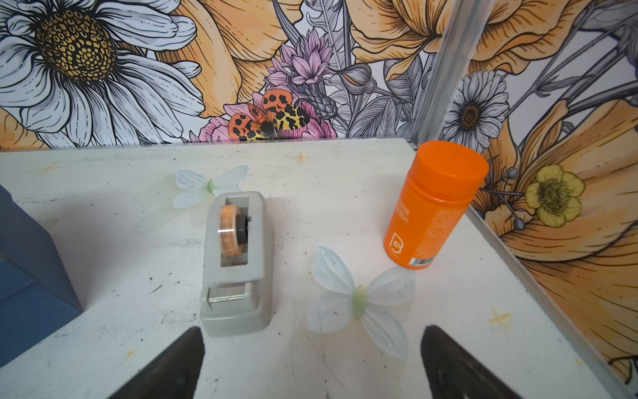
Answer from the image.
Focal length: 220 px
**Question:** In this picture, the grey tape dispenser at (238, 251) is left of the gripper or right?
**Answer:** left

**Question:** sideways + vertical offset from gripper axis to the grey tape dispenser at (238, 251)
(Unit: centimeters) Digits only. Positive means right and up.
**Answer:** [-6.2, -2.7]

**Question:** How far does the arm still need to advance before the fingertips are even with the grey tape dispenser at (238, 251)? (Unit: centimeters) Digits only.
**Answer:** 9.5

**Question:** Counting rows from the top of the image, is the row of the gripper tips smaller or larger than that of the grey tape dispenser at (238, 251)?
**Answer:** larger

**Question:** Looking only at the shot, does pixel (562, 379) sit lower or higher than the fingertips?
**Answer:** lower

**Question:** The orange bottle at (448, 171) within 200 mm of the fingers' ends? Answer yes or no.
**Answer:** yes

